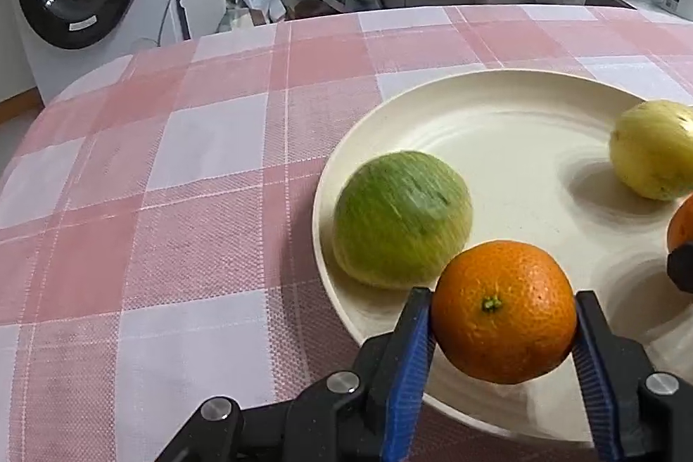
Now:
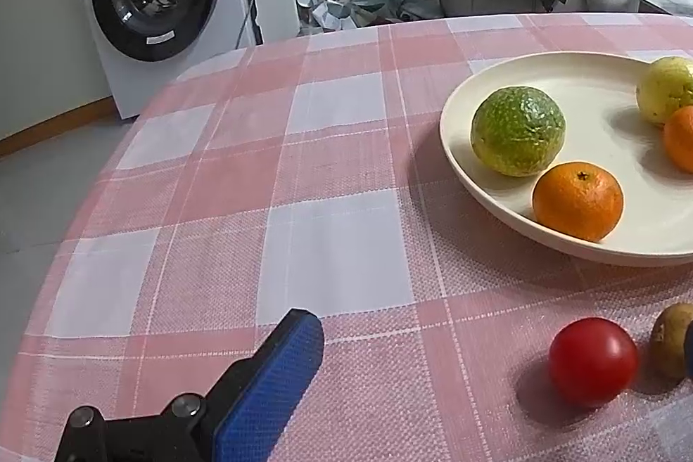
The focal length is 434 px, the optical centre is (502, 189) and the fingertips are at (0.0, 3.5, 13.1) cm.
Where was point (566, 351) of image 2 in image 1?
out of view
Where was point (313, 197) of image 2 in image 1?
[167, 298]
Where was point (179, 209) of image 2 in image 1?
[36, 299]
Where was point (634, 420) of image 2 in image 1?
out of view
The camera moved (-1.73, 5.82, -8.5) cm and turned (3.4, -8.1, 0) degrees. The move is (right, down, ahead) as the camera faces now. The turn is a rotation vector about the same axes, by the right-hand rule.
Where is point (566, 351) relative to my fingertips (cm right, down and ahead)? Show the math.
In image 1: out of view, so can't triangulate
Estimated depth ~ 16.2 cm
Right of the camera ~ 2.5 cm
Down from the camera ~ 6.4 cm
Offset = (right, down, depth) - fingertips = (2.5, 6.4, 16.2) - (0.0, 3.5, 13.1) = (2.5, 2.9, 3.1) cm
Between the fingers? no
